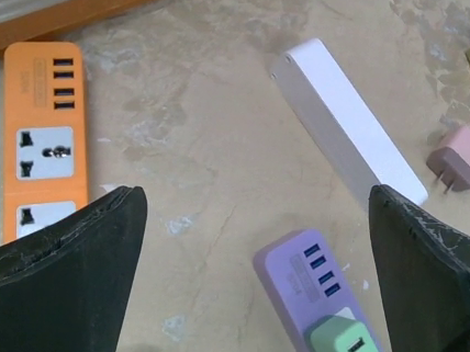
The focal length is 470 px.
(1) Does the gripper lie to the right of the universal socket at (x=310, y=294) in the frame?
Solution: Nope
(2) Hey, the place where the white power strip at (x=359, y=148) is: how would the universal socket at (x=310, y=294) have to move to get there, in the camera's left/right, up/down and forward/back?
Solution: Right: 3.8 centimetres; up: 10.0 centimetres; forward: 2.5 centimetres
